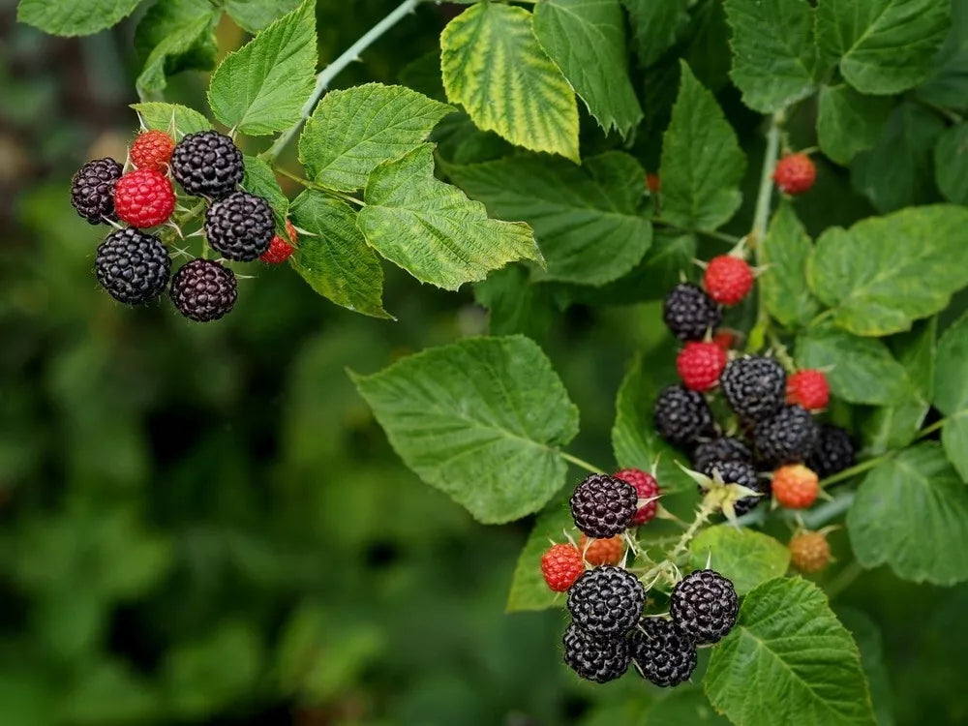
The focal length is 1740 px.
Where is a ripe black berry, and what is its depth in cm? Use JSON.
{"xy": [133, 266], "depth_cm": 32.2}
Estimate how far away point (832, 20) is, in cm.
38.4
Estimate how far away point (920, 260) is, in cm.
39.4
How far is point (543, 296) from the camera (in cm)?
41.9
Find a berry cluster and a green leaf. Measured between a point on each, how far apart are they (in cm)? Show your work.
Berry cluster: at (156, 206), depth ≈ 32.5 cm
Green leaf: at (477, 423), depth ≈ 39.5 cm
Offset in the image plane ≈ 7.4 cm
Depth offset = 39.5 − 32.5 = 7.0 cm
Total distance = √(offset in the image plane² + depth offset²) = √(7.4² + 7.0²) = 10.2 cm
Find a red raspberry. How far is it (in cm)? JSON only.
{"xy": [144, 198], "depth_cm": 32.4}
